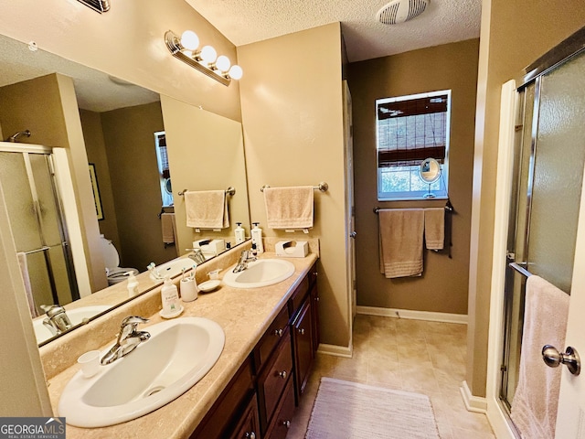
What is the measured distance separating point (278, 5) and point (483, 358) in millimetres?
2390

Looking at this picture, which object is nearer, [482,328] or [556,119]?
[556,119]

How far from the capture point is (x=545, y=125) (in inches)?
42.5

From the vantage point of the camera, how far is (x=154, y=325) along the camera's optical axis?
1.06 metres

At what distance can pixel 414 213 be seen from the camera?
233 cm

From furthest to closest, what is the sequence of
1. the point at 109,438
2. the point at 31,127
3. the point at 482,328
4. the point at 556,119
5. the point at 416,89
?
the point at 416,89 → the point at 482,328 → the point at 556,119 → the point at 31,127 → the point at 109,438

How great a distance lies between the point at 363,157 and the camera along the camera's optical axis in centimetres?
243

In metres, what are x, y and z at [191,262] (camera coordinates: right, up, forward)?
(-0.58, -0.24, 1.49)

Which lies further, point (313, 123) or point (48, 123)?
point (313, 123)

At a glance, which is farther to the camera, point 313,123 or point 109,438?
point 313,123

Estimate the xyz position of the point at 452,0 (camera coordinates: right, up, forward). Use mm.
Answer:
(965, 1325, 1566)

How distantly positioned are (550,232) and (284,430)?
1.49 meters

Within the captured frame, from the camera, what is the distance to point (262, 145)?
78.5 inches

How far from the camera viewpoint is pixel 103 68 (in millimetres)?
1057

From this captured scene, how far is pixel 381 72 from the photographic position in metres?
2.28

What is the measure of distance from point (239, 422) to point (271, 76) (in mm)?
2021

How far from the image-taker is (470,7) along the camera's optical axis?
1648 millimetres

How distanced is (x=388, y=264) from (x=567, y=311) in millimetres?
1634

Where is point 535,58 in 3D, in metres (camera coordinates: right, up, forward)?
(1.15, 0.77, 1.23)

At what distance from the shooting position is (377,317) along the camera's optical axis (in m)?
2.60

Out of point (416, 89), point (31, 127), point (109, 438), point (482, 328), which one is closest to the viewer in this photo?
point (109, 438)

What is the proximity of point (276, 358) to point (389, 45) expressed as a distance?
2.37 metres

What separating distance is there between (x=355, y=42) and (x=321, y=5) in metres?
0.56
